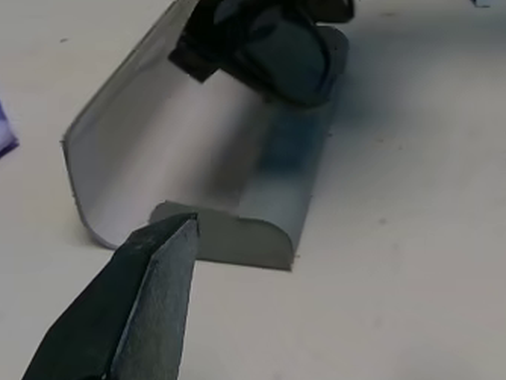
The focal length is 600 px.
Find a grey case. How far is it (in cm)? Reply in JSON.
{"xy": [205, 164], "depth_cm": 26.6}
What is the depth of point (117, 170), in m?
0.24
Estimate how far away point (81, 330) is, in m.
0.08
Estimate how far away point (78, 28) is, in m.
0.39
